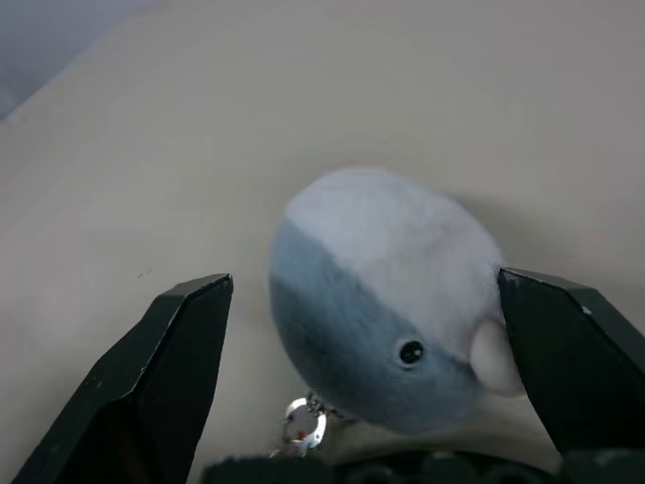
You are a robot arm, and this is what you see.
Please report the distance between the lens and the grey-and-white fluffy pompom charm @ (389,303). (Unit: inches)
3.5 in.
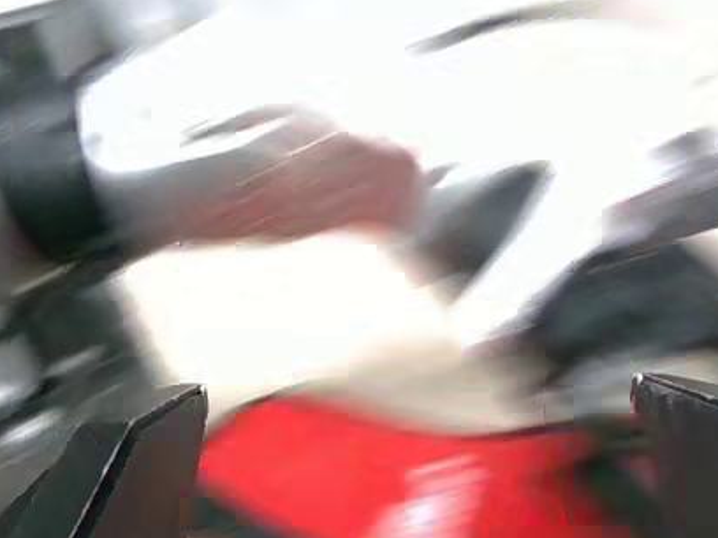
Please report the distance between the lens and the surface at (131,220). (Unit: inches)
8.5 in.
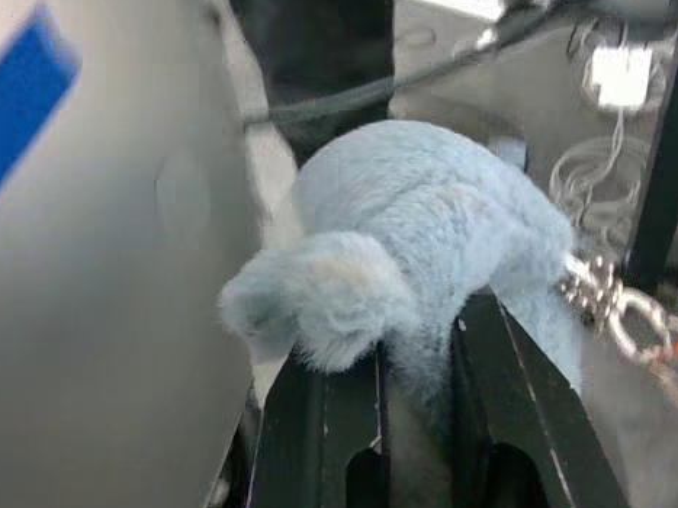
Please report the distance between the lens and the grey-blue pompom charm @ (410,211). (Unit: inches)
3.2 in.
